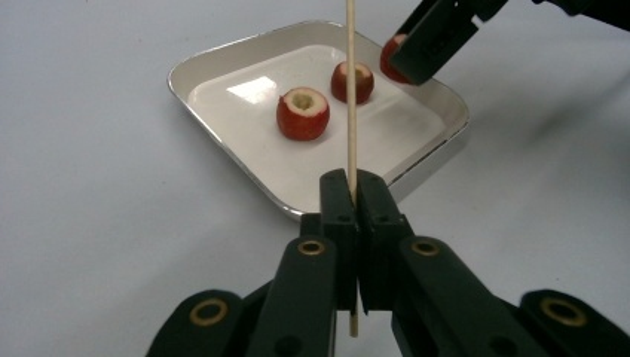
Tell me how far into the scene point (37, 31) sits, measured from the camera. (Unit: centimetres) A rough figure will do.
24 cm.
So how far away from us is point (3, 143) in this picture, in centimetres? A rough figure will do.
17 cm.
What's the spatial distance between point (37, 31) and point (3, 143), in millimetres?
119 mm.
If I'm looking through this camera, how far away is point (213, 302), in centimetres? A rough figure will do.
6 cm.
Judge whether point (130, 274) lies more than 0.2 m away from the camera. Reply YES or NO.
NO.
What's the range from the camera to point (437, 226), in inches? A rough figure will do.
7 in.
